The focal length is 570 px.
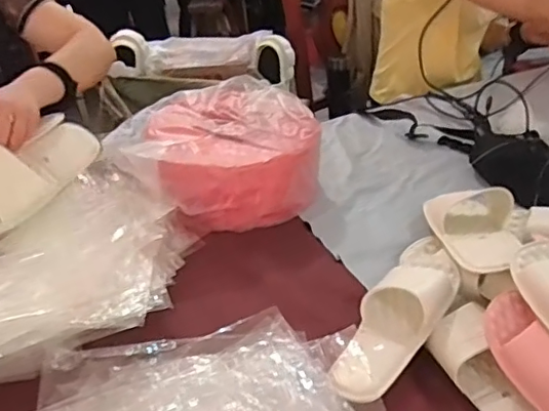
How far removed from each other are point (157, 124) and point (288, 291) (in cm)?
35.7

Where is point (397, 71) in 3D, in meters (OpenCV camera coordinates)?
(0.285, -0.311, 1.318)

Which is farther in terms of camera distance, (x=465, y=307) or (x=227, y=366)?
(x=465, y=307)

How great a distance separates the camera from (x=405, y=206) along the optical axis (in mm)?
906

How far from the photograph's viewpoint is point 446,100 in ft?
3.763

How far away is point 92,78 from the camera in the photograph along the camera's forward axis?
1054mm

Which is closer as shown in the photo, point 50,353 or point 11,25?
point 50,353

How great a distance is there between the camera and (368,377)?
62.5 cm

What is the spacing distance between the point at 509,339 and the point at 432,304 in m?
0.094

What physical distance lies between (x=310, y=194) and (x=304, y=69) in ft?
2.336

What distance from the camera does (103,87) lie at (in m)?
1.326

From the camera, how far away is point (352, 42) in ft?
5.013

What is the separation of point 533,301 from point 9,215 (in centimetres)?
69.3

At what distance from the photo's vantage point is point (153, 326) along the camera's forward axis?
0.720 meters

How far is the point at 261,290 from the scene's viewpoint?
77.2cm

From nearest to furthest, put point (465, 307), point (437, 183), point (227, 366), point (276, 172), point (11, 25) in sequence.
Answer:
point (227, 366) < point (465, 307) < point (276, 172) < point (437, 183) < point (11, 25)

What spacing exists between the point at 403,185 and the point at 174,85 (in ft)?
2.177

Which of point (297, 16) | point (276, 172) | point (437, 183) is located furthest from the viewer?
point (297, 16)

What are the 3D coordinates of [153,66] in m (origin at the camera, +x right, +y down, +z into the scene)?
(-0.291, -0.337, 1.411)

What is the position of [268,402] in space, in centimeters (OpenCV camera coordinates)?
(-0.6, 20.1, 58.5)

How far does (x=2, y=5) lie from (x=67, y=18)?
0.351ft

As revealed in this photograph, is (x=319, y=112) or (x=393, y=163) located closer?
(x=393, y=163)

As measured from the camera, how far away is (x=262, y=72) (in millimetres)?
1296
